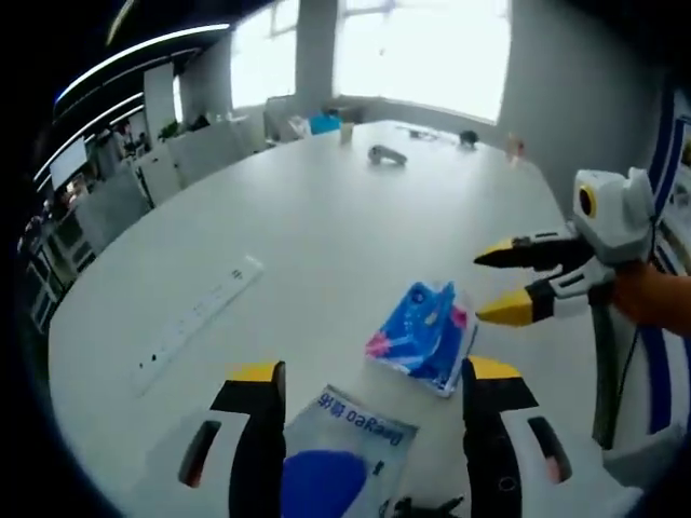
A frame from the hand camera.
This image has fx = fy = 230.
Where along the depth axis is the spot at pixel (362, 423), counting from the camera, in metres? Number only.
0.179
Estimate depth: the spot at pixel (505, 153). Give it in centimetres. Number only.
114.9
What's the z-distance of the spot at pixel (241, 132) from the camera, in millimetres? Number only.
2231
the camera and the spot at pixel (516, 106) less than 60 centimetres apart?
no
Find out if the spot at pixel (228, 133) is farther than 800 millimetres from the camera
yes
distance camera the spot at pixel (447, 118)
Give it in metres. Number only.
1.648
